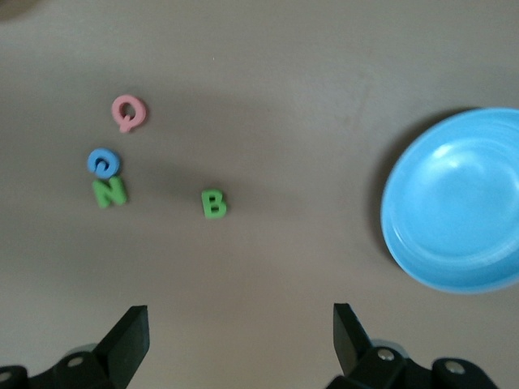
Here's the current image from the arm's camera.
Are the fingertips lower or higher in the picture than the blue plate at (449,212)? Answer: The fingertips are lower in the picture.
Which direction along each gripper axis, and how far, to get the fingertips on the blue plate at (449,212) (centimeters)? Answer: Shift 21.7 centimeters right, 2.1 centimeters up and 17.7 centimeters forward.
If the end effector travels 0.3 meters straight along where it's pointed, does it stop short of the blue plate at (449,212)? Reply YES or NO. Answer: NO.
